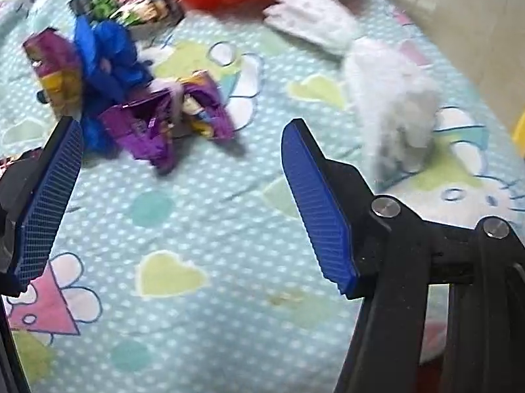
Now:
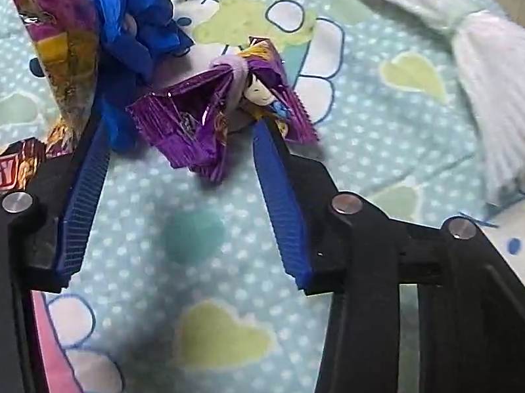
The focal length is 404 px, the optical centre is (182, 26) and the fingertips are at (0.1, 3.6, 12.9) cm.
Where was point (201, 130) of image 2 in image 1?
[150, 132]
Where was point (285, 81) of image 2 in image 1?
[219, 101]
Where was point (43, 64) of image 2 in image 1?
[47, 93]
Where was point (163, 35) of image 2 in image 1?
[131, 72]
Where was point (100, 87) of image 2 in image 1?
[85, 108]
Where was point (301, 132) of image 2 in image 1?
[224, 134]
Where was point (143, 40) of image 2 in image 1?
[116, 76]
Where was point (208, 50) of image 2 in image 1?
[164, 82]
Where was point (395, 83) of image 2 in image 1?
[300, 96]
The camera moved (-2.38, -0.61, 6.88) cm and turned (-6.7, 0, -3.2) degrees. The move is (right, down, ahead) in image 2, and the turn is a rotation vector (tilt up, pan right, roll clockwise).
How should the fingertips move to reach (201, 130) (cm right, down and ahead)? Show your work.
Match in image 1: (150, 132)
Lens distortion: small
With the camera's turn undone = (150, 132) rotated by (6.7, 0, 3.2) degrees = (146, 81)
Disparity in x = 146 - 201 = -55 px
Pixels from centre = 146 - 182 = -36 px
Depth = (focal length * move right - pixels from centre * move ahead) / disparity = (404 * (-2.38) - (-36) * 6.88) / (-55) = (-961.52 - (-247.68)) / (-55) = -713.84 / (-55) = 13.0 cm
Right of the camera = (x - centre x) * depth / focal length = (201 - 182) * 13.0 / 404 = 0.6 cm
Down from the camera = (y - centre y) * depth / focal length = (130 - 26) * 13.0 / 404 = 3.3 cm
Offset = (right, down, depth) - fingertips = (0.6, 3.3, 13.0) - (0.1, 3.6, 12.9) = (0.5, -0.3, 0.1) cm
Between the fingers? yes
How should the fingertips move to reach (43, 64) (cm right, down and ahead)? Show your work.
Match in image 1: (47, 93)
Lens distortion: small
With the camera's turn undone = (47, 93) rotated by (6.7, 0, 3.2) degrees = (46, 38)
Disparity in y = 38 - 64 = -26 px
Pixels from centre = 38 - 26 = 12 px
Depth = (focal length * move down - pixels from centre * move ahead) / disparity = (404 * (-0.61) - 12 * 6.88) / (-26) = (-246.44 - 82.56) / (-26) = -329 / (-26) = 12.7 cm
Right of the camera = (x - centre x) * depth / focal length = (43 - 182) * 12.7 / 404 = -4.4 cm
Down from the camera = (y - centre y) * depth / focal length = (64 - 26) * 12.7 / 404 = 1.2 cm
Offset = (right, down, depth) - fingertips = (-4.4, 1.2, 12.7) - (0.1, 3.6, 12.9) = (-4.5, -2.4, -0.2) cm
Between the fingers? no
